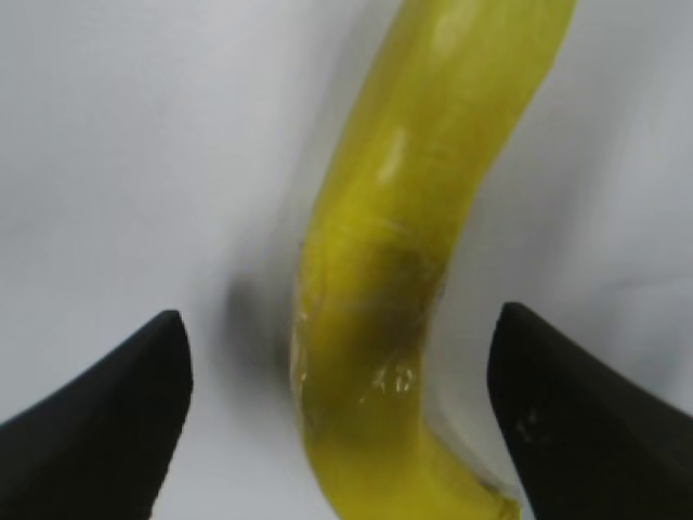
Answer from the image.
Between the spot at 602,443 and the spot at 280,114, the nearer to the camera turns out to be the spot at 602,443.
The spot at 602,443 lies at a distance from the spot at 650,473 of about 1.2 centimeters.
From the camera, the spot at 233,286 is more distant than the spot at 650,473 by 7.4 centimeters.
The depth of the spot at 180,59 is 12.0 centimeters.
For the spot at 205,478 versus the spot at 607,53, the deeper object is the spot at 205,478.
The estimated distance from the spot at 280,114 to the spot at 205,478 is 10.8 centimeters.
The distance separating the spot at 180,59 and the spot at 607,53 is roughly 9.5 centimeters.
